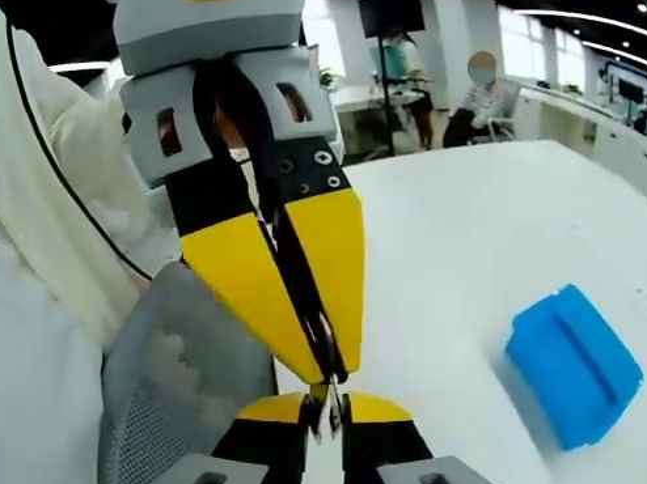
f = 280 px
Do you think the point at (520, 124) or the point at (390, 67) is closer to the camera?
the point at (390, 67)
does the point at (290, 66) sit closer to the lens than the point at (360, 130) does
Reply YES or NO.
YES
Give the depth of the point at (305, 157) relative to the camera. In centimeters, please.
approx. 9.4 centimeters
Judging from the image, how far is the point at (360, 130) from the point at (544, 323)? In centimeters, please.
approx. 254.1 centimeters
The point at (544, 323) — depth? In centimeters, please.
approx. 25.7 centimeters
I'd like the distance from the camera to the point at (531, 160). In centimeters, please.
approx. 65.2 centimeters
Tell me how far it is between the point at (390, 67) and the point at (305, 157). In centimeters, please.
approx. 184.4 centimeters
